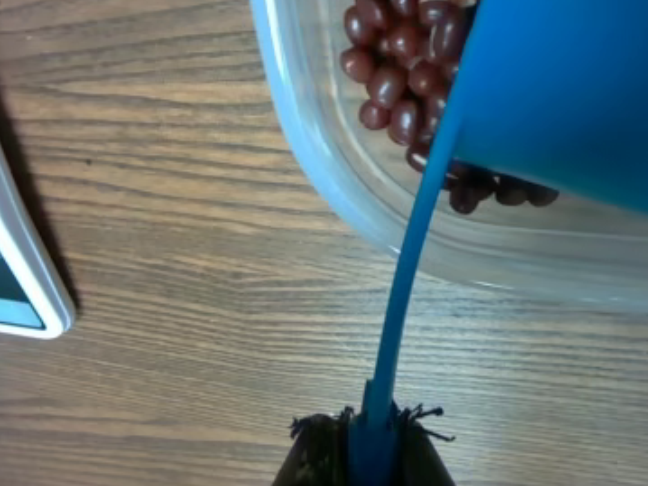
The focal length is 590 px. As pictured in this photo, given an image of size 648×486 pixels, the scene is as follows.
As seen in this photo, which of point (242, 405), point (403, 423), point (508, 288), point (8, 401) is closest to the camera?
point (403, 423)

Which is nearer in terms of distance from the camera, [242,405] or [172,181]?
[172,181]

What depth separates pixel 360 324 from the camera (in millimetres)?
220

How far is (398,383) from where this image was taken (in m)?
0.23

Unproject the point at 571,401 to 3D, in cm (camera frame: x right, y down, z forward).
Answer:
(8.9, 5.7, 20.4)

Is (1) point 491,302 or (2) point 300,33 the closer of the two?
(2) point 300,33

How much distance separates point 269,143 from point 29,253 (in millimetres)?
114

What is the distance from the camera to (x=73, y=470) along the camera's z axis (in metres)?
0.35

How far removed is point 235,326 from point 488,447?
11.3cm

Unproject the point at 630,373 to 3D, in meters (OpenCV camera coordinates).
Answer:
(0.104, 0.044, 0.189)

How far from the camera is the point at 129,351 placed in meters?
0.28

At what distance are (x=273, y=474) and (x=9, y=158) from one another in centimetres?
18.1

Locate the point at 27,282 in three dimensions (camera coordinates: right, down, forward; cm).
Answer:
(-11.7, 1.6, 24.5)

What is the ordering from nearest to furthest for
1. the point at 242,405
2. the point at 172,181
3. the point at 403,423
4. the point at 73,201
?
1. the point at 403,423
2. the point at 172,181
3. the point at 73,201
4. the point at 242,405

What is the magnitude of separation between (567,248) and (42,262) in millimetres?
202

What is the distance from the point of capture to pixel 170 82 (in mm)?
196

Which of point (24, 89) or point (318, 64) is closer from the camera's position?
point (318, 64)

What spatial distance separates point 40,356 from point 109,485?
9.4 cm

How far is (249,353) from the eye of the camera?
249 millimetres

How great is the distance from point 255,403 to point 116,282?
0.08 m

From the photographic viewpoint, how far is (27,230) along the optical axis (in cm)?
24.0

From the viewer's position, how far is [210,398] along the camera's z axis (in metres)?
0.27

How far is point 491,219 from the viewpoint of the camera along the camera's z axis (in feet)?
0.58
